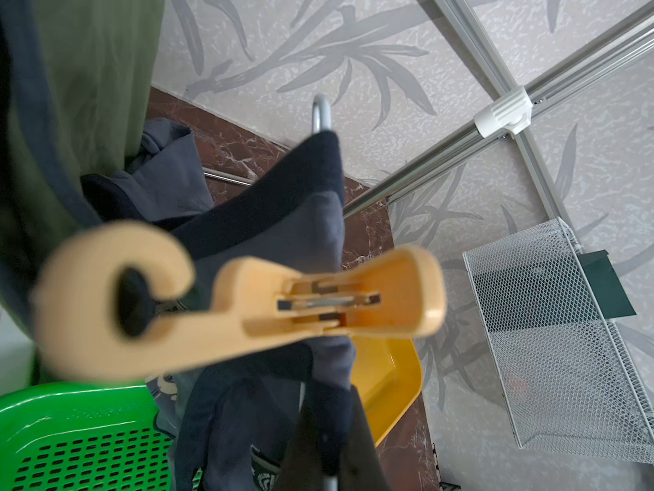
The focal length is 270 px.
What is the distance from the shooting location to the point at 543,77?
10.50 inches

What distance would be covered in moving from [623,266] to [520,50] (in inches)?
16.35

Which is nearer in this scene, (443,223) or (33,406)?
(33,406)

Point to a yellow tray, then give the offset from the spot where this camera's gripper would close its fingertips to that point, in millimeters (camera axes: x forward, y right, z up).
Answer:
(384,382), offset (484, 120, -221)

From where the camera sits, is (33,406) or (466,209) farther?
(466,209)

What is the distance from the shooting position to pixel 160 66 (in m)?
0.463

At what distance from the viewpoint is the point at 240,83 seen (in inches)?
20.05

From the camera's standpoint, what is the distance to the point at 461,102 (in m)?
0.610

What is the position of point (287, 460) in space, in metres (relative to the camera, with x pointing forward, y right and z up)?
(0.065, -0.009, -0.047)

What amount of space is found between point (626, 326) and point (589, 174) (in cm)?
27.3

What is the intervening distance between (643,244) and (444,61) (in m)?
0.468

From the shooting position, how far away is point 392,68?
51.9 cm

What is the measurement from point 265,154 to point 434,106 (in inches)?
15.39

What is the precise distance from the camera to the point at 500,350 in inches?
20.26

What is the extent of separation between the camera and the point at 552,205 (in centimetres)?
55.6

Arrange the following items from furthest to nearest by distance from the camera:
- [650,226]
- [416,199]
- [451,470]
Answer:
[416,199]
[451,470]
[650,226]

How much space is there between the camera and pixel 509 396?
49.5cm

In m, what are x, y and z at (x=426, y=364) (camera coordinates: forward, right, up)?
(0.735, 0.269, -0.299)

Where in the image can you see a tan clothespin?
(239, 297)
